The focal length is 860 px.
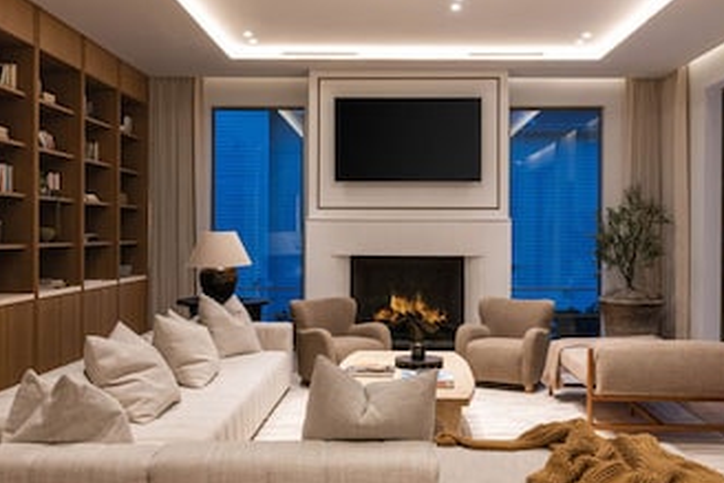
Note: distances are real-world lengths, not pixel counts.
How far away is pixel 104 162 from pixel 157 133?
3.30 ft

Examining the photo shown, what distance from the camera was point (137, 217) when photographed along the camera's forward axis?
9134 millimetres

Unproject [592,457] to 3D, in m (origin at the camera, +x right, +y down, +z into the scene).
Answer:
(0.86, 0.80, 3.16)

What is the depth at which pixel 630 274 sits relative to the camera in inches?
341

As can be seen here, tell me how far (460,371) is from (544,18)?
3.15 meters

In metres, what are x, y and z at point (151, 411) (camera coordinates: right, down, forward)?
(-0.97, 0.79, 4.06)

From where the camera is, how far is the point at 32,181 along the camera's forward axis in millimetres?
6474

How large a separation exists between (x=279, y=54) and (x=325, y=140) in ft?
3.18

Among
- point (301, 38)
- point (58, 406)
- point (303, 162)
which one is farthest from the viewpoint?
point (303, 162)

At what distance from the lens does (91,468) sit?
280cm

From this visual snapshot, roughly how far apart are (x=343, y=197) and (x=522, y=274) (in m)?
2.19

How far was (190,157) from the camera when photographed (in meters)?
9.12

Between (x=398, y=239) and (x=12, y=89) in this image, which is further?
(x=398, y=239)

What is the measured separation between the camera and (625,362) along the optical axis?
17.2 feet

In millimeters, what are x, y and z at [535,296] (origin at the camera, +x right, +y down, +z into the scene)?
(1894, 600, 9323)

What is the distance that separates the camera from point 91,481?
279 centimetres

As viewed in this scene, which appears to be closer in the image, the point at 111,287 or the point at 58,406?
the point at 58,406

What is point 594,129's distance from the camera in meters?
9.33

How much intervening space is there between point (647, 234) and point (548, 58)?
2.10m

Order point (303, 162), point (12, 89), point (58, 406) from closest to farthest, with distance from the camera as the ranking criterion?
1. point (58, 406)
2. point (12, 89)
3. point (303, 162)

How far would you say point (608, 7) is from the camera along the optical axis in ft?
22.1

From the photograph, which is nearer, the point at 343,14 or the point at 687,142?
the point at 343,14

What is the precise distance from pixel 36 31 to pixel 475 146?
4214 mm
